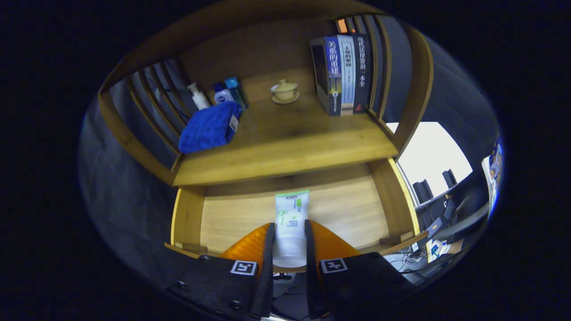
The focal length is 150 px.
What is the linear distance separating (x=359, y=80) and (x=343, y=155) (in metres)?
0.216

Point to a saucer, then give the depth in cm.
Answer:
(283, 102), 41.7 cm

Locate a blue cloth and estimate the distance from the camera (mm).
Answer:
[209,127], 332 mm

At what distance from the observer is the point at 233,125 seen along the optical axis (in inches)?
14.68

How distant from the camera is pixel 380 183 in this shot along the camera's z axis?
0.312m

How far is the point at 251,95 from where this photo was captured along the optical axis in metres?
0.472

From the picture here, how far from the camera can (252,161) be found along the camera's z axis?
0.301m

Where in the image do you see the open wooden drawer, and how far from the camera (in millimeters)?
(348, 209), 330 millimeters

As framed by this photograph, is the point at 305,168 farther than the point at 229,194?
No

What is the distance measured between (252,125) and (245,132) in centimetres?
3.9

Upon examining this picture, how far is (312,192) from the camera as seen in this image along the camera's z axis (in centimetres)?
37.5

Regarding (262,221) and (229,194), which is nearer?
(262,221)

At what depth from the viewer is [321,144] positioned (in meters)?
0.298

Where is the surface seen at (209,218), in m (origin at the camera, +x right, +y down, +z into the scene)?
(-0.241, 0.180, 0.369)

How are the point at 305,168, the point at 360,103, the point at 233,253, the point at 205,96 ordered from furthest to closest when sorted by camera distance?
the point at 205,96, the point at 360,103, the point at 305,168, the point at 233,253

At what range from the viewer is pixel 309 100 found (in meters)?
0.436

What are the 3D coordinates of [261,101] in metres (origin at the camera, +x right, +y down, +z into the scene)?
(-0.106, -0.277, 0.489)

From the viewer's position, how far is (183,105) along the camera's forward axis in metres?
0.347

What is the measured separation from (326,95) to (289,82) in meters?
0.199

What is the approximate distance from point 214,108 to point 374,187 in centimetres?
54.9
